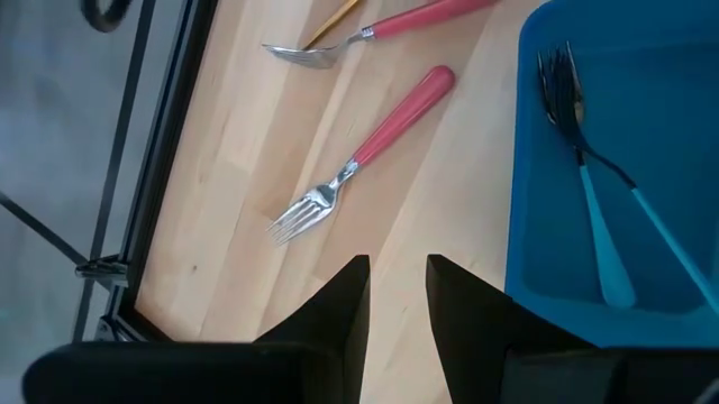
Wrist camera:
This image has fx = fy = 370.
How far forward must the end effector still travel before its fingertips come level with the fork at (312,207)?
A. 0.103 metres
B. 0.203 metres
B. 0.203 metres

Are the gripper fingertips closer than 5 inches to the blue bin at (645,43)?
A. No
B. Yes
A. No

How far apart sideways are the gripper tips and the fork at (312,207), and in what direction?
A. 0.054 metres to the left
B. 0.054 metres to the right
A. 0.054 metres to the left

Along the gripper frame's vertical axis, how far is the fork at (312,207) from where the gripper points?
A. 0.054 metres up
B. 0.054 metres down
B. 0.054 metres down

